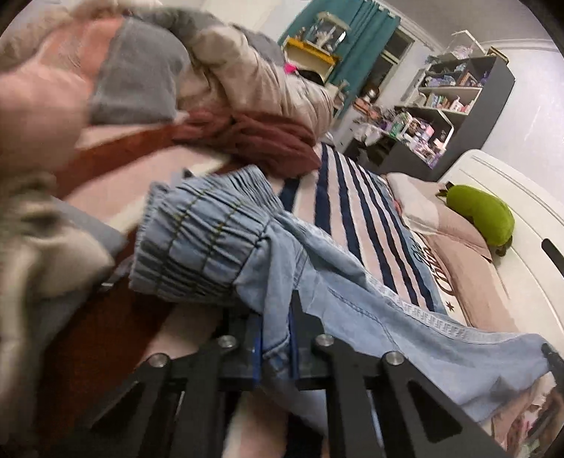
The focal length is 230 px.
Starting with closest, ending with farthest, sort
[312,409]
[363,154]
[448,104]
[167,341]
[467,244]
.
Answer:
[312,409]
[167,341]
[467,244]
[448,104]
[363,154]

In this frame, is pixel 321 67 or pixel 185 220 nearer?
pixel 185 220

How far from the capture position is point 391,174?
118.3 centimetres

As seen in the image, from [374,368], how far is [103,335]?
0.477 feet

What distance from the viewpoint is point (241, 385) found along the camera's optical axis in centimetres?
6.2

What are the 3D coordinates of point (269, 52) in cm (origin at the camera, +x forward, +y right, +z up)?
(63.2, -3.7, 63.4)

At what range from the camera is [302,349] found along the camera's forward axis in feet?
0.251

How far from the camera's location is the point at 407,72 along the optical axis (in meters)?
2.111

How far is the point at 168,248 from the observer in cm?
10.5

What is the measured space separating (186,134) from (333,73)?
104.40 inches

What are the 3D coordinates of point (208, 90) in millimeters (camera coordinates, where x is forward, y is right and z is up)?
(482, -184, 357)

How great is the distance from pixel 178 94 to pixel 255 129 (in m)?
0.263

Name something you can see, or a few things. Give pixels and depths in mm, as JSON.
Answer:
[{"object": "crumpled dark red garment", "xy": [261, 139], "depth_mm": 362}, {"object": "heaped duvet", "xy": [261, 76], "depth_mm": 534}, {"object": "striped blanket", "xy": [351, 217], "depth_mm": 493}, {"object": "jeans", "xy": [351, 295], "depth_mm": 205}, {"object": "elastic waistband", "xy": [202, 243], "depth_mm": 108}]

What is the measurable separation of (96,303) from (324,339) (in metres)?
0.140

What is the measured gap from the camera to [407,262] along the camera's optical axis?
1.566 ft

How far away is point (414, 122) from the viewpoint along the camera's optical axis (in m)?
1.781

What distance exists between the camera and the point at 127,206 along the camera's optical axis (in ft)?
0.600

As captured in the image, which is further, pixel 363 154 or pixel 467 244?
pixel 363 154
